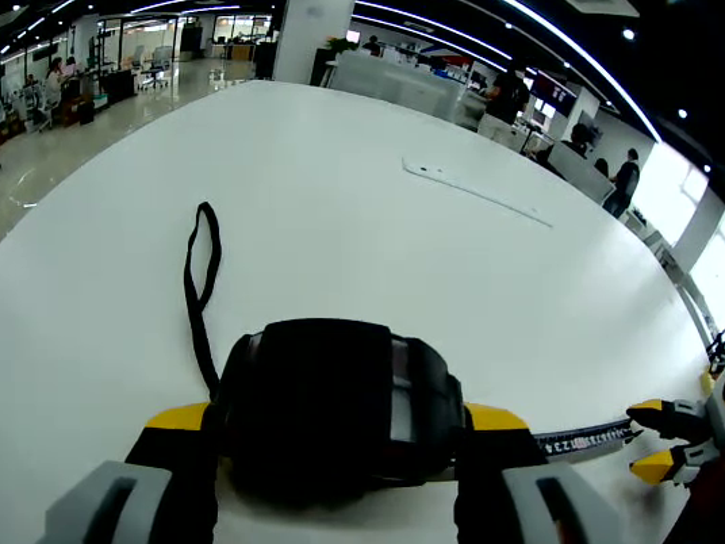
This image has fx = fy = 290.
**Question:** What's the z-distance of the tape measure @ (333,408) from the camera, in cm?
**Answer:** ~5.8 centimetres.

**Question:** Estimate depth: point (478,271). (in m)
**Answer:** ~0.255 metres.

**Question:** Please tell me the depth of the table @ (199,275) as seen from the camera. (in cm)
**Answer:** ~16.9 centimetres.

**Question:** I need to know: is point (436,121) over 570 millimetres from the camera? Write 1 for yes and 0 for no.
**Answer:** 1

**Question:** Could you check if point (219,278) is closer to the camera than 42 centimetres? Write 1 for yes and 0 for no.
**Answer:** 1

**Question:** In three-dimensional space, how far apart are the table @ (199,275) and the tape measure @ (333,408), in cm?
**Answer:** ~15.3 centimetres.

